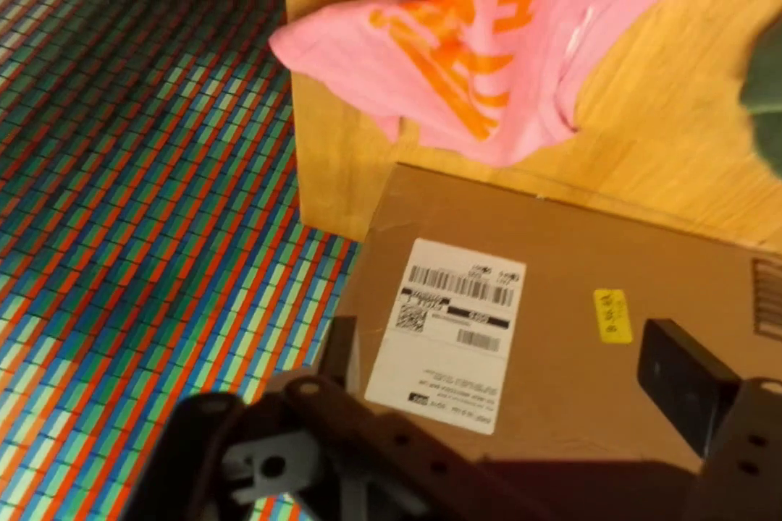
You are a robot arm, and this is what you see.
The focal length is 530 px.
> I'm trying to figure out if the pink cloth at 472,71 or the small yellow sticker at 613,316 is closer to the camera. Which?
It looks like the pink cloth is nearer.
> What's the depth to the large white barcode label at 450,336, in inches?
Maybe 16.7 in.
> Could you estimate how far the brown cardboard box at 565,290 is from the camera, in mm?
Estimated at 454 mm.
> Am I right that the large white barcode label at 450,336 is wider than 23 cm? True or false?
False.
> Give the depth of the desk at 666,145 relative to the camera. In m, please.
Looks like 0.428 m.
